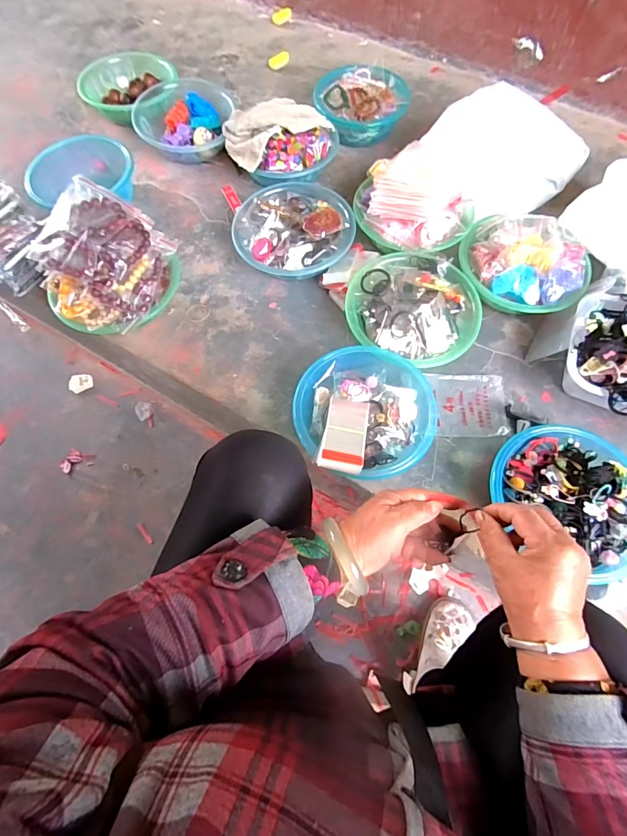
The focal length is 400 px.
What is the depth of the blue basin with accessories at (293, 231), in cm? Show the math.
Opposite edges: (230, 231), (356, 231)
Physical size ≈ 25.6 cm
Size in pixels = 356 - 230 = 126 px
Depth = focal length × physical size / size in pixels = 400 × 25.6 / 126 = 81.3 cm
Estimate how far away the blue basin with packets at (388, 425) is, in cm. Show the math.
Opposite edges: (291, 413), (438, 413)
Physical size ≈ 24.6 cm
Size in pixels = 438 - 291 = 147 px
Depth = focal length × physical size / size in pixels = 400 × 24.6 / 147 = 66.9 cm
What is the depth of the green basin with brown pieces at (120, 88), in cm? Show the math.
Opposite edges: (160, 56), (102, 115)
Physical size ≈ 20.9 cm
Size in pixels = √((160 - 102)² + (115 - 56)²) = 83 px
Depth = focal length × physical size / size in pixels = 400 × 20.9 / 83 = 100.7 cm
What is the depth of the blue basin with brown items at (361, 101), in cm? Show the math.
Opposite edges: (312, 100), (410, 100)
Physical size ≈ 23.9 cm
Size in pixels = 410 - 312 = 98 px
Depth = focal length × physical size / size in pixels = 400 × 23.9 / 98 = 97.6 cm
